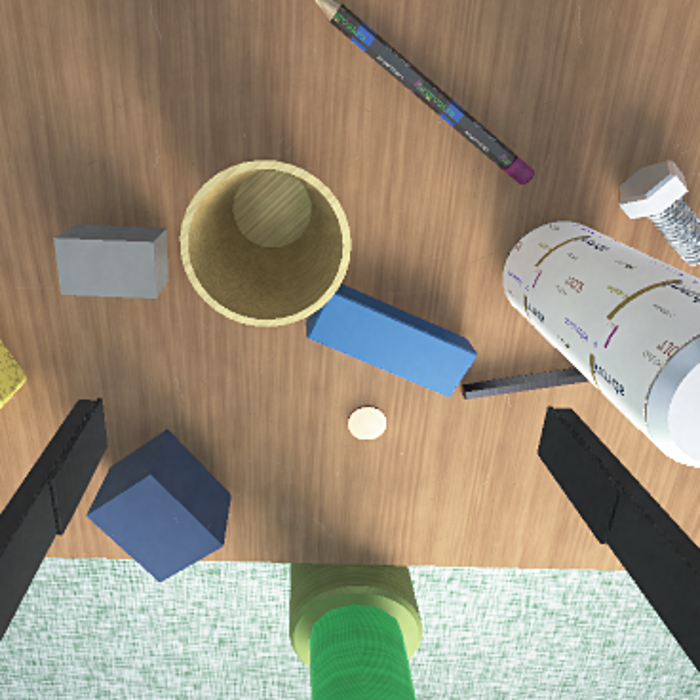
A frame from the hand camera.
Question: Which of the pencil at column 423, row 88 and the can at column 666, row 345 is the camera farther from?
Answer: From the camera's viewpoint, the farther of the pencil at column 423, row 88 and the can at column 666, row 345 is the pencil.

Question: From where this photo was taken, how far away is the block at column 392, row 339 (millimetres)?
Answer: The camera is separated from the block at column 392, row 339 by 286 mm.

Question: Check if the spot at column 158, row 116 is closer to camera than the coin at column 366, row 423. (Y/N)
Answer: Y

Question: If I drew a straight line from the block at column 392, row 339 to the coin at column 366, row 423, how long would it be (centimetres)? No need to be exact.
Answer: Measured point to point, the block at column 392, row 339 and the coin at column 366, row 423 are 7 cm apart.

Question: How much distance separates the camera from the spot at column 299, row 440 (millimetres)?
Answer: Looking through the camera, the spot at column 299, row 440 is about 334 mm away.

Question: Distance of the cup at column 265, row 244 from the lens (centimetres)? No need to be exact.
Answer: The cup at column 265, row 244 lies at roughly 27 cm from the camera.

